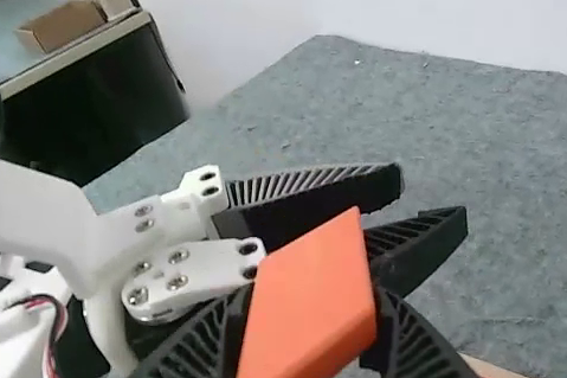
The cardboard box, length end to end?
It's about 0.20 m long.
